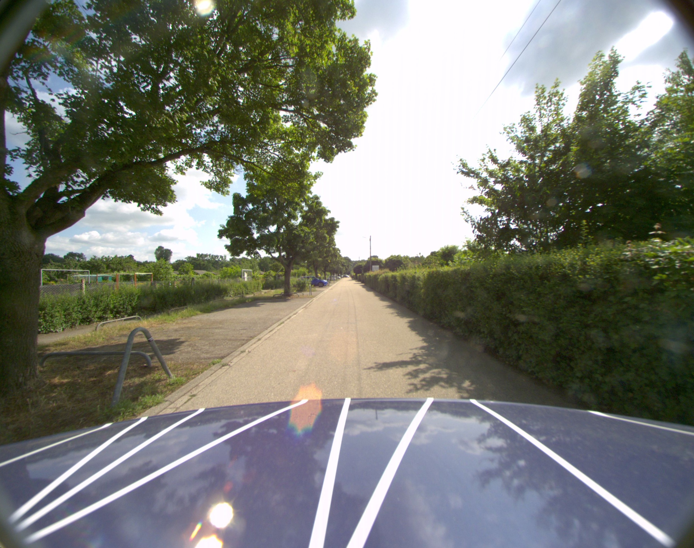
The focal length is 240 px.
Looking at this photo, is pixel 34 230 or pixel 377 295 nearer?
pixel 34 230

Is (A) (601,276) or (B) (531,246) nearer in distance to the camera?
(A) (601,276)

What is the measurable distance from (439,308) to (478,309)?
7.52 feet

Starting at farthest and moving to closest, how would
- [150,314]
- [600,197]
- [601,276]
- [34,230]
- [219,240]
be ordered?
[219,240]
[150,314]
[600,197]
[34,230]
[601,276]

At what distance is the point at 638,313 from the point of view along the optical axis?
229 cm

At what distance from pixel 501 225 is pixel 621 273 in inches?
164

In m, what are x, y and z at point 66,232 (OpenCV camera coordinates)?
(-4.06, -0.64, 3.51)

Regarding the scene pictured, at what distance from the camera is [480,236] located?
5701 mm

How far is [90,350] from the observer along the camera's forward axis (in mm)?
5856

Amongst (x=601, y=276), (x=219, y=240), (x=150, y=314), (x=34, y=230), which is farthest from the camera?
(x=219, y=240)

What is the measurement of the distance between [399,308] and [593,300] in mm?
8935

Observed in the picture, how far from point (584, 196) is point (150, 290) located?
53.2 ft

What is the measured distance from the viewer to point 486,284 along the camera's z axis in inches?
178

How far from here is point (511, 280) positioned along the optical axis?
3.94 m

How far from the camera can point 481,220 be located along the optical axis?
6537mm

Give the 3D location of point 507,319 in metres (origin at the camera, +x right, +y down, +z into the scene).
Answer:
(2.65, 0.70, 4.05)

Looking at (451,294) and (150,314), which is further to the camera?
(150,314)

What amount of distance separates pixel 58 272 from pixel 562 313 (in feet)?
167

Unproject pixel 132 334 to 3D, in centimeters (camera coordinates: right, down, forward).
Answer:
(-660, 175, 745)

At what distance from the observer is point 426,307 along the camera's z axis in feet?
27.6

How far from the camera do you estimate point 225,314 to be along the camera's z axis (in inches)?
430

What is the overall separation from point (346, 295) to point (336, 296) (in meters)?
1.01

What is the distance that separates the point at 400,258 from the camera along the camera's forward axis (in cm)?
4041
